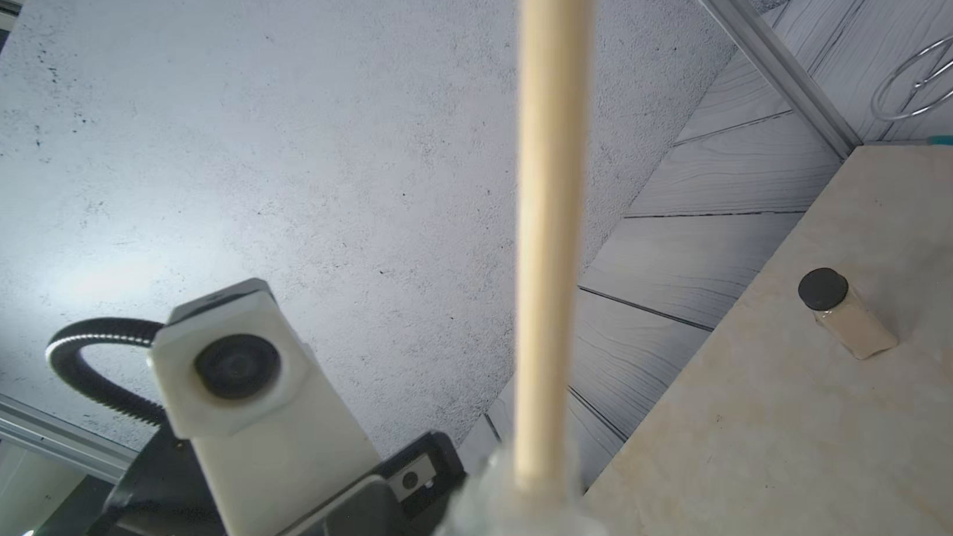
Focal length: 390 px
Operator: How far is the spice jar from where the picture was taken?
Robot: 40.1 centimetres
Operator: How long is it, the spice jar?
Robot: 10.5 centimetres
